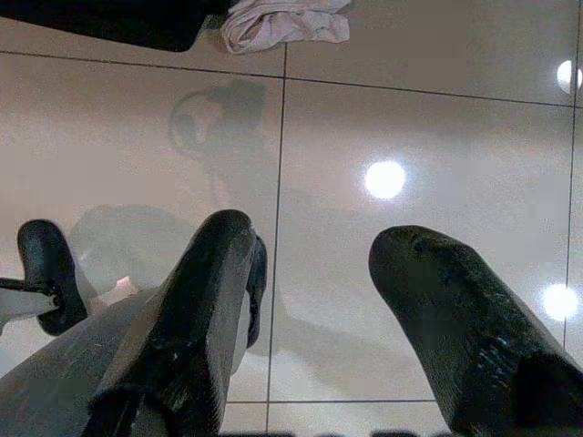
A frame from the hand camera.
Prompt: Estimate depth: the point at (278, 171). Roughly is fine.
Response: ~0.64 m

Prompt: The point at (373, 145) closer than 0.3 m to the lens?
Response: no

